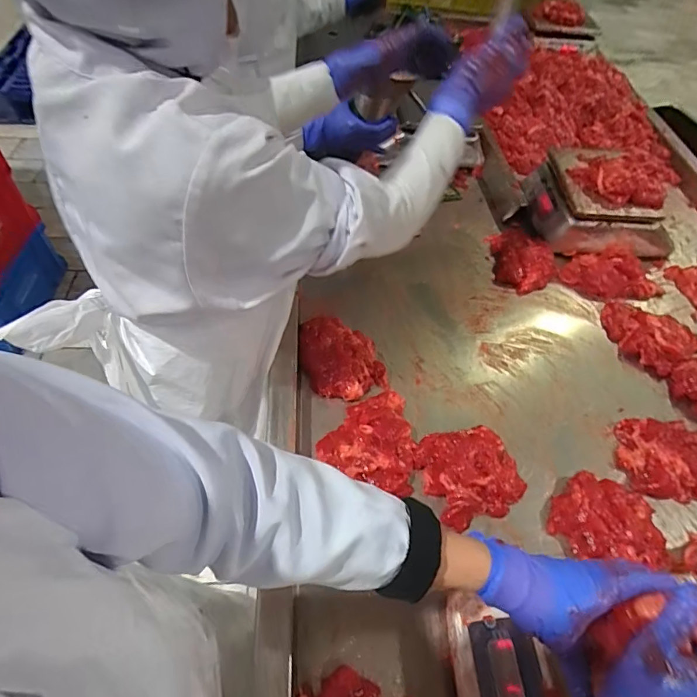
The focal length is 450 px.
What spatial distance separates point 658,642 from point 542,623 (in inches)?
3.19

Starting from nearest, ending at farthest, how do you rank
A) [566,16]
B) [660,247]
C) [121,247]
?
[121,247] → [660,247] → [566,16]

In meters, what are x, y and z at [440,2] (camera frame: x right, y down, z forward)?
(0.387, -1.466, 1.886)

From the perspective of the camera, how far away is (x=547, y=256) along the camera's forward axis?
0.890 meters

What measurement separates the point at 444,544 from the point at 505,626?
169mm

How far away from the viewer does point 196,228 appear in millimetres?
412

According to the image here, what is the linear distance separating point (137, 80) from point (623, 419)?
0.779 metres

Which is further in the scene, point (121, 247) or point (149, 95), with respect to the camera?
point (121, 247)

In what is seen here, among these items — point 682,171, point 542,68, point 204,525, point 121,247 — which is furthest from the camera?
point 542,68

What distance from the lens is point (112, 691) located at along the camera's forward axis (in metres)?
0.193

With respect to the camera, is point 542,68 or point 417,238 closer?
point 417,238

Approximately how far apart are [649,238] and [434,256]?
16.80 inches

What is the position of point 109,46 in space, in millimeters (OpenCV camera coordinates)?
(-207, -262, 387)

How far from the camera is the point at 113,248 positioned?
455mm

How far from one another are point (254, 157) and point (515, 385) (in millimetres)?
555

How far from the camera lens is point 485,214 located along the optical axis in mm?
985

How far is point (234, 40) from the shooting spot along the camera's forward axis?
42.6 centimetres

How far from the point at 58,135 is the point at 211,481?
35.4 centimetres

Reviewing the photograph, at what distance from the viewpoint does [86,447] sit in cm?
23.0

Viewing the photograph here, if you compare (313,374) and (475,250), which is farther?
(475,250)

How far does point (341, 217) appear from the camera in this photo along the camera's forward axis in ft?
1.554

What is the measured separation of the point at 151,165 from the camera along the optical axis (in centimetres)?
37.1

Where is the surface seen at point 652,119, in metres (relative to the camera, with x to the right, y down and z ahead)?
(0.820, -0.618, 1.204)
